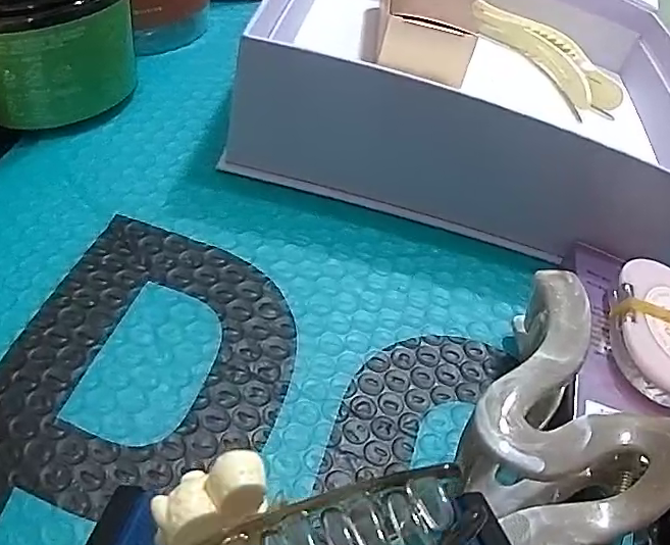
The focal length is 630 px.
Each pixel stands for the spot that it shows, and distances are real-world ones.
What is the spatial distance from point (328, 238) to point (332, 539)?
0.477 ft

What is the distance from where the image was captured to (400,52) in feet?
0.948

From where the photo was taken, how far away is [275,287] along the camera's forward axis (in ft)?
0.667

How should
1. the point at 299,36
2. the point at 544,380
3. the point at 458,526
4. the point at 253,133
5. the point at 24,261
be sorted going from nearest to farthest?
the point at 458,526 → the point at 544,380 → the point at 24,261 → the point at 253,133 → the point at 299,36

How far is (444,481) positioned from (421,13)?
0.806 feet

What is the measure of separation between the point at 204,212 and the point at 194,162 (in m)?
0.029

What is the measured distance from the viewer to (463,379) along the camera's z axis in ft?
0.638

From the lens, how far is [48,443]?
0.148 metres

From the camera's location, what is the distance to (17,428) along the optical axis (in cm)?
14.9

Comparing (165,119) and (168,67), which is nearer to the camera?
(165,119)

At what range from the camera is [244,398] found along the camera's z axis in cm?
17.3

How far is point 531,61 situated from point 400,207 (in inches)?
7.64

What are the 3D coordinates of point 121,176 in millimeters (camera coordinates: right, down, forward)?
(-80, -38, 225)

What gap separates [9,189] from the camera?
0.212 metres

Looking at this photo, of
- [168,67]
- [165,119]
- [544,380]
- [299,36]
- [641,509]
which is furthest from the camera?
[299,36]

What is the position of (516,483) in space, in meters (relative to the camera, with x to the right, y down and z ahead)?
(0.044, 0.050, 0.140)

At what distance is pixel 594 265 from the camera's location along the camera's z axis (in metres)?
0.222

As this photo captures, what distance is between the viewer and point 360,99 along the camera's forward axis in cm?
20.8

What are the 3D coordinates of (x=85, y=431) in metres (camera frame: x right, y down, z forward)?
(-0.067, 0.042, 0.153)

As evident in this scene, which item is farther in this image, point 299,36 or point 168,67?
point 299,36

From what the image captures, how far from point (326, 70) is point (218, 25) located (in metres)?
0.150

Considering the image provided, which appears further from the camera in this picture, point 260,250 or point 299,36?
point 299,36

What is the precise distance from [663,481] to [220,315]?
5.33 inches
